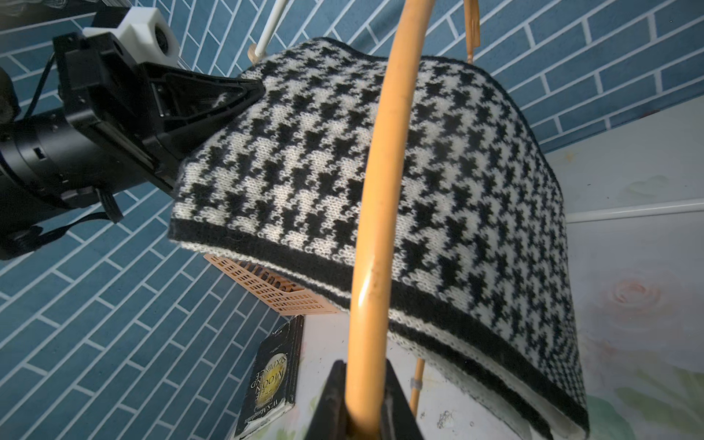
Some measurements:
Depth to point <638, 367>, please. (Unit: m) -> approx. 0.228 m
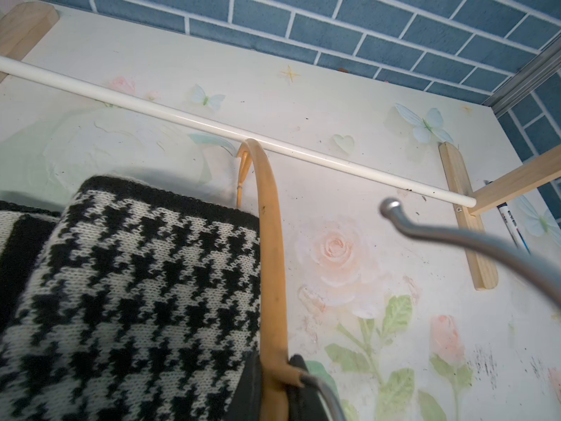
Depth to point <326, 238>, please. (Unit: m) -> approx. 0.264 m
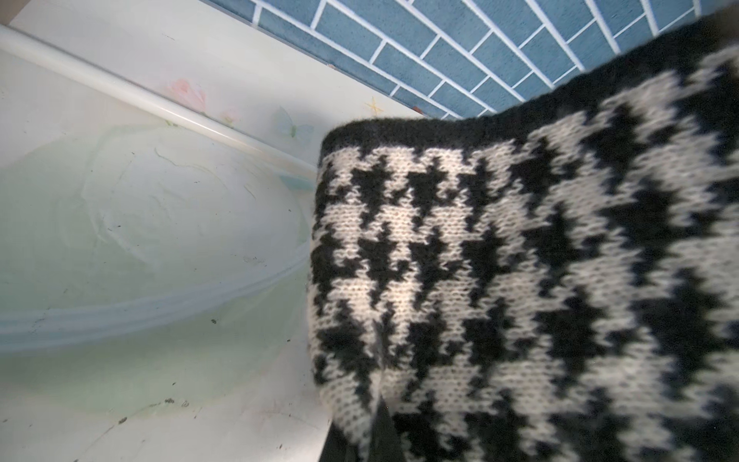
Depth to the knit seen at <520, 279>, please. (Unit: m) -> approx. 0.097 m
